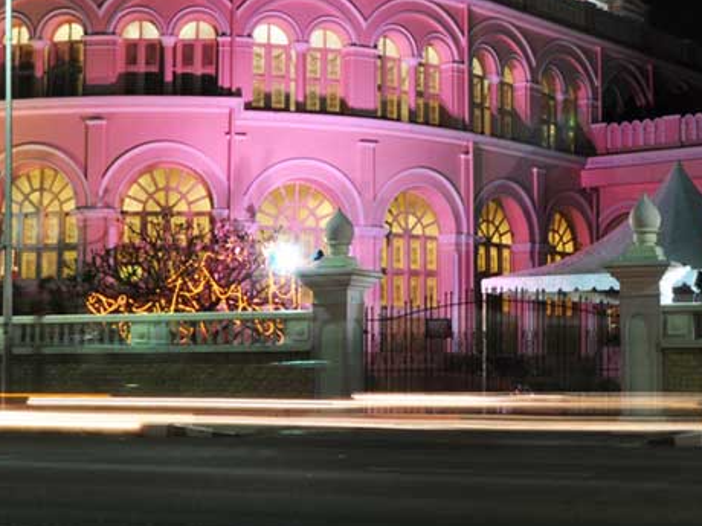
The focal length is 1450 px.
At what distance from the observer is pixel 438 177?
34753 millimetres

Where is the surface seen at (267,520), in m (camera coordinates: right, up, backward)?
(-0.52, -1.62, -9.29)

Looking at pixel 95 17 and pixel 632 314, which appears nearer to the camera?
pixel 632 314

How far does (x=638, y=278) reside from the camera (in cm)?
2115

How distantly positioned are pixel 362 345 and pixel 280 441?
250 inches

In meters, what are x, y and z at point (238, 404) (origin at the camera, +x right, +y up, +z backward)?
(-1.60, -2.03, -21.16)

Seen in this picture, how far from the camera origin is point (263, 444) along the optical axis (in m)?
16.3

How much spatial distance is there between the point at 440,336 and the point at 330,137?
8.90 meters

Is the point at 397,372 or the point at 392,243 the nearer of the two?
the point at 397,372

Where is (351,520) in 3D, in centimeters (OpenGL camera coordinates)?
(1, -161, -921)

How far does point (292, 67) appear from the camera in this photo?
110 feet

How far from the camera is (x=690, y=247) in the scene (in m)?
25.2

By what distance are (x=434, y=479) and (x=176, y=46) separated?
2272 centimetres

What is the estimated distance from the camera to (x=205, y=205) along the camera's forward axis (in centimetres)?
3270

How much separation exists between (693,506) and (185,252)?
19.5 m

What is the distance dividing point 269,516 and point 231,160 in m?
23.0

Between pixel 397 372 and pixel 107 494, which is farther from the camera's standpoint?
pixel 397 372

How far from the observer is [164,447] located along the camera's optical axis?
623 inches

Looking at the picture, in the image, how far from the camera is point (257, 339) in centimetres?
2379

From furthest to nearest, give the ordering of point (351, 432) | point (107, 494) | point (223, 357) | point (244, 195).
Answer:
point (244, 195), point (223, 357), point (351, 432), point (107, 494)

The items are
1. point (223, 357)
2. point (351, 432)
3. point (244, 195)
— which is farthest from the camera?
point (244, 195)

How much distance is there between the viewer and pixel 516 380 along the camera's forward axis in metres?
26.5

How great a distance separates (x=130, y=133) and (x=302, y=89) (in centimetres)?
417
